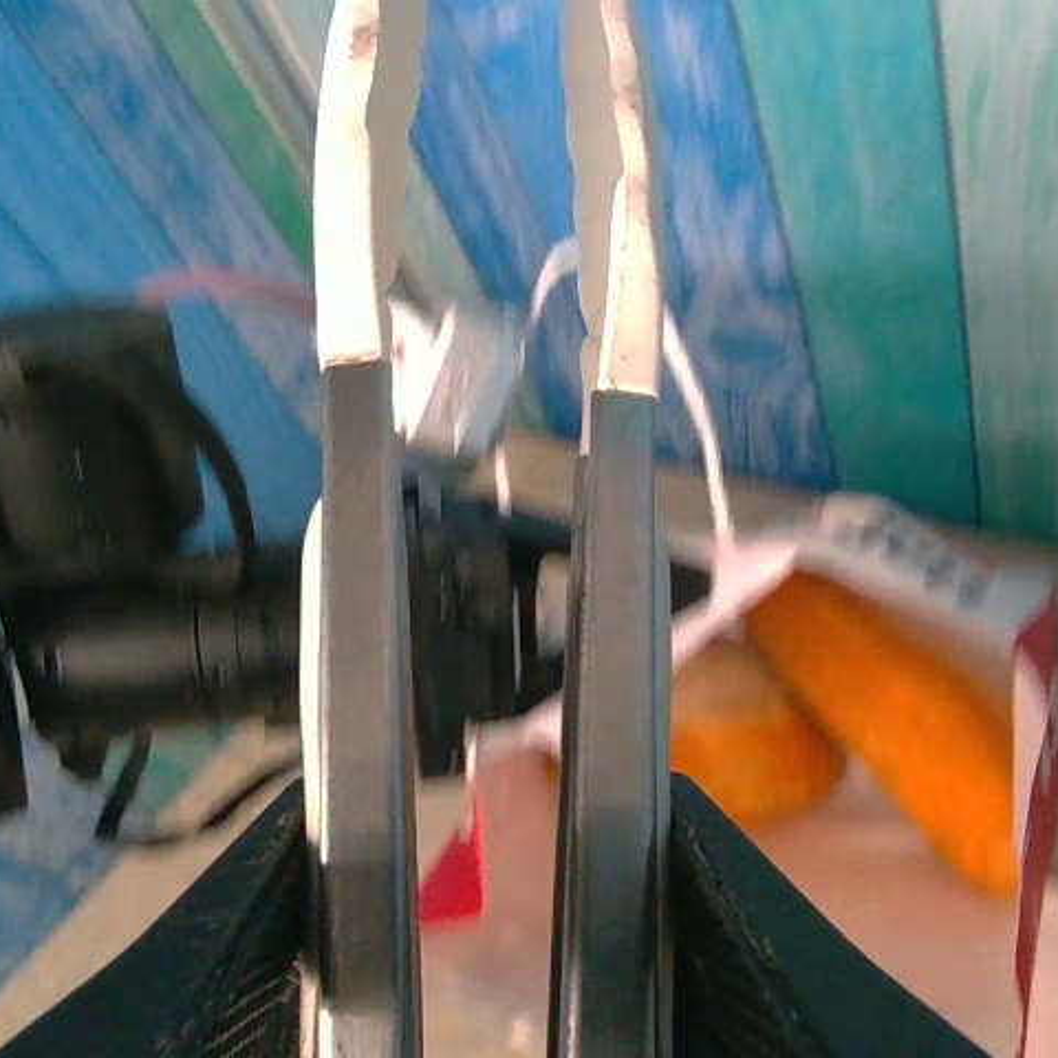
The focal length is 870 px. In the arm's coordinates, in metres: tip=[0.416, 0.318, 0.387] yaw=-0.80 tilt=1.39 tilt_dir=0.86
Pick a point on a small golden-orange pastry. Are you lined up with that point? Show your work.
Small golden-orange pastry: at (895, 704)
Going straight down, the gripper lands at: (489, 818)
Error right in the image ≈ 0.073 m
Error up in the image ≈ 0.184 m
Image right, in the arm's axes = (cos(yaw), sin(yaw)) = (cos(-0.80), sin(-0.80)) = (0.697, -0.717)
Image up, in the arm's axes = (-sin(yaw), cos(yaw)) = (0.717, 0.697)
Move = error right × image right + error up × image up = 0.073 × (0.697, -0.717) + 0.184 × (0.717, 0.697) = (0.183, 0.076) m
Target = tip + move = (0.416, 0.318) + (0.183, 0.076) = (0.599, 0.394) m
Length of the move = √(0.183² + 0.076²) = 0.198 m
Lined up (within 0.02 m)? 0.198 ≥ 0.02, so no
